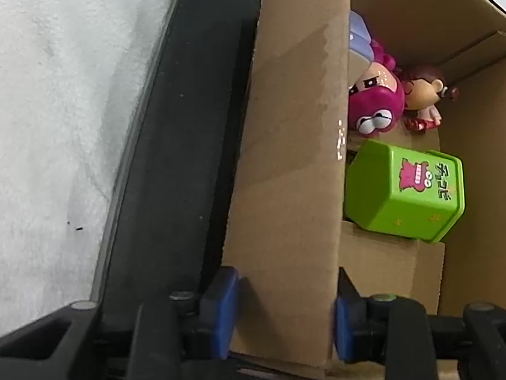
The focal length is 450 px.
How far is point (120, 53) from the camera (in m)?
0.211
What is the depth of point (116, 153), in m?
0.199
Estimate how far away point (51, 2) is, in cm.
19.5
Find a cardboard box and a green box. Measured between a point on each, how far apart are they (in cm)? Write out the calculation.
Cardboard box: pixel (499, 154), depth ≈ 25.2 cm
Green box: pixel (400, 196), depth ≈ 21.6 cm
Gap across the image ≈ 7.6 cm
Depth gap = 25.2 − 21.6 = 3.6 cm
Distance = √(gap across the image² + depth gap²) = √(7.6² + 3.6²) = 8.4 cm
